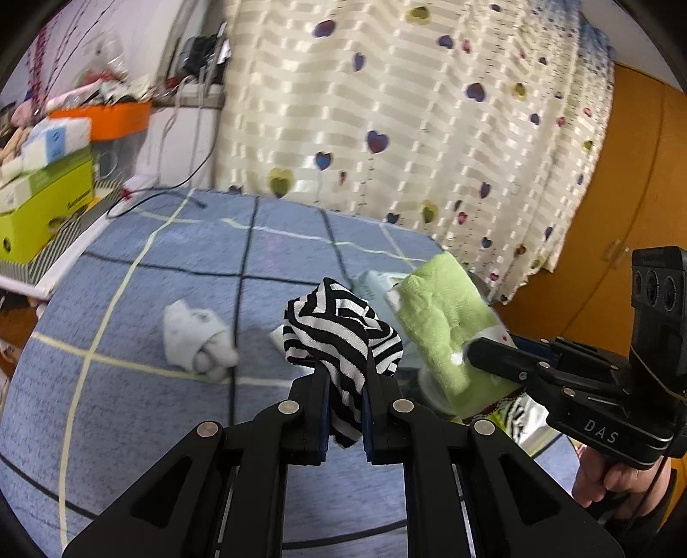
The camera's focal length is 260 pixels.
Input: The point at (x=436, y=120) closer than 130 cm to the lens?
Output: yep
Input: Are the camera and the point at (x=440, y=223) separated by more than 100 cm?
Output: nope
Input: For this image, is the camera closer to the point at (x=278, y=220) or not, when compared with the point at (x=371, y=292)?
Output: nope
